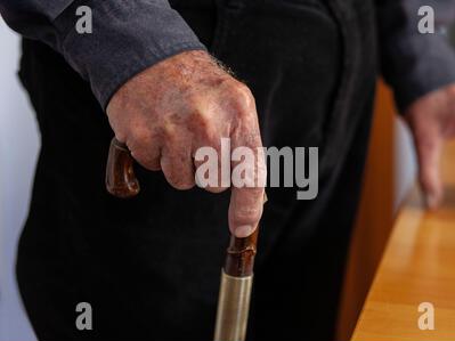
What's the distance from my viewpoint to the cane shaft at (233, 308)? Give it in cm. 90.0 centimetres
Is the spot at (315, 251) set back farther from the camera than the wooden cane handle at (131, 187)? Yes
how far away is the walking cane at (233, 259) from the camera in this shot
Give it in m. 0.880 metres
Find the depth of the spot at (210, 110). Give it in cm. 81.4 centimetres
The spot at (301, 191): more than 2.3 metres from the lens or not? No
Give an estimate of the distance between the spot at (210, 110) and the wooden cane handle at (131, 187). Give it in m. 0.093 metres
